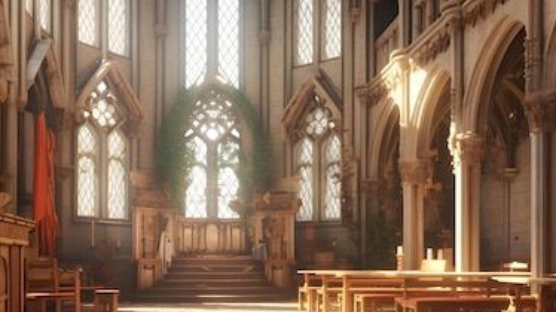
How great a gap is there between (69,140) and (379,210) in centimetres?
797

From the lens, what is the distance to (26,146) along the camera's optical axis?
17.4 meters

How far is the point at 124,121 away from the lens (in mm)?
24206

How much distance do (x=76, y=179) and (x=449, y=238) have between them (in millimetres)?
9610

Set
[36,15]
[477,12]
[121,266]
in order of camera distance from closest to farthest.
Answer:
[477,12] < [36,15] < [121,266]

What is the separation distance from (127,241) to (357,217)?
6128 mm

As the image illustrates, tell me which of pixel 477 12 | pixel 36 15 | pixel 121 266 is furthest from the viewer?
pixel 121 266

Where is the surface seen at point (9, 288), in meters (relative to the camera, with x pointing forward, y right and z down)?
(8.38, -2.50, 1.24)

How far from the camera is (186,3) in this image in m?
26.2

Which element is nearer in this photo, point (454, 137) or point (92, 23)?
point (454, 137)

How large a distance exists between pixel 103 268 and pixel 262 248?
13.0 ft

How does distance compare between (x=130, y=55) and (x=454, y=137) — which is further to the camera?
(x=130, y=55)

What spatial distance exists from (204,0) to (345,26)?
15.4ft

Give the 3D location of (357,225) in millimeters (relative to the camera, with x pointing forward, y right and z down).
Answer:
(23185, 2094, 1820)

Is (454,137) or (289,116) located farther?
(289,116)

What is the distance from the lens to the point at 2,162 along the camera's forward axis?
15.6 meters

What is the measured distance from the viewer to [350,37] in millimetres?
24011

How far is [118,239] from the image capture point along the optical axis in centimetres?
2324

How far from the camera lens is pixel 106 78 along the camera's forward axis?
77.9 feet

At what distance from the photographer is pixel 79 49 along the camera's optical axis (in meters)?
23.2

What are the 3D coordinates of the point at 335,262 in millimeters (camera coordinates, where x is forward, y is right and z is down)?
(22959, 1492, 2771)

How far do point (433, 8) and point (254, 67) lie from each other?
29.0ft

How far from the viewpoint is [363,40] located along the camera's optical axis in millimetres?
23584
